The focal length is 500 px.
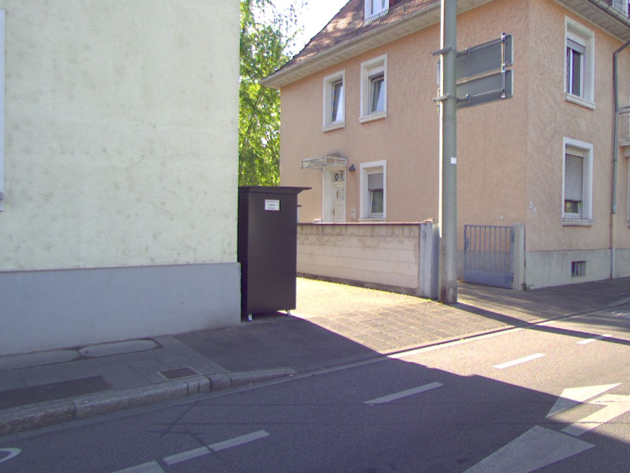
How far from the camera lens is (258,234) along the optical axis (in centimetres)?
758

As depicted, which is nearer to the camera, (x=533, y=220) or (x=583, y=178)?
(x=533, y=220)

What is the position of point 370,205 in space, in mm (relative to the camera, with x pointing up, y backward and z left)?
(1036, -16858, -1916)

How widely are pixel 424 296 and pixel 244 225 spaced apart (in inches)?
156

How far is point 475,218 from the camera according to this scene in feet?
42.5

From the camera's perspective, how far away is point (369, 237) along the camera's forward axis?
1126 centimetres

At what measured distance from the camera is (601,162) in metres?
13.7

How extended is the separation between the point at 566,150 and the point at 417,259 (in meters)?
5.80

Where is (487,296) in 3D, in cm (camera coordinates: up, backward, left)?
(-121, -1027, -366)

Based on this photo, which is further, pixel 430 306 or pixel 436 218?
pixel 436 218

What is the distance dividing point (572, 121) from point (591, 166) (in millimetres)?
1659

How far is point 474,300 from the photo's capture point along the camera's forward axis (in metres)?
9.66

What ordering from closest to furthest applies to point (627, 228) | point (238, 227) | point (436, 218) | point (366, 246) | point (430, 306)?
1. point (238, 227)
2. point (430, 306)
3. point (436, 218)
4. point (366, 246)
5. point (627, 228)

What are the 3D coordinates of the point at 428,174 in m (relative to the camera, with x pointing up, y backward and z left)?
(1.73, -14.35, -3.34)

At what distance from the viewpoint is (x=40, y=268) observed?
5994 millimetres

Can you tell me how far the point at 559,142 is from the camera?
40.8 feet

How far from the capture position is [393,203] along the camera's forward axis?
1553cm

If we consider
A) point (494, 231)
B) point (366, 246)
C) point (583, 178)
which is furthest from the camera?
point (583, 178)

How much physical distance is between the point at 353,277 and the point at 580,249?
6536 mm

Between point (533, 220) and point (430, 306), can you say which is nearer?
point (430, 306)

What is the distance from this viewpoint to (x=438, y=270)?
9.82 metres

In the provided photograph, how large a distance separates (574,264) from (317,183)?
959cm

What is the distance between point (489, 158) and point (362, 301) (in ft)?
19.2
